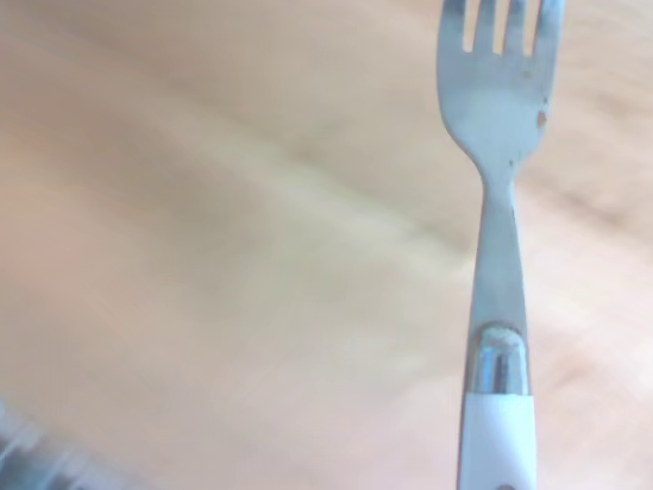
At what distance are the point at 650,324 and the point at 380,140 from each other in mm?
150

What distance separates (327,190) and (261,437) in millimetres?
114

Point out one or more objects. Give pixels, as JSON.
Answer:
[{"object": "fork", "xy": [498, 255]}]

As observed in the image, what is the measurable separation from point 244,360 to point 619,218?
0.187m

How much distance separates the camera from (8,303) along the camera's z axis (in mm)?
307

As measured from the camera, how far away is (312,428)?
31.2 centimetres

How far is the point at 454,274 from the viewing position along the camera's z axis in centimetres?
32.9

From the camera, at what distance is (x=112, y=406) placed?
0.305 m

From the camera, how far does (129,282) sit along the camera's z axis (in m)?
0.314

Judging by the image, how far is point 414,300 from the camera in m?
0.325

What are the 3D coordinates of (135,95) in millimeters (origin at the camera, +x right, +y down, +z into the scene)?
(-88, -69, 328)

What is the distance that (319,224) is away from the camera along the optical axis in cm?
32.7

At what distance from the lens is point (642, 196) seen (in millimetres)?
343

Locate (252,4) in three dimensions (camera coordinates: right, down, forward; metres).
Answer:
(-0.035, -0.115, 0.341)

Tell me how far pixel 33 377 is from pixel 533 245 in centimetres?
22.8
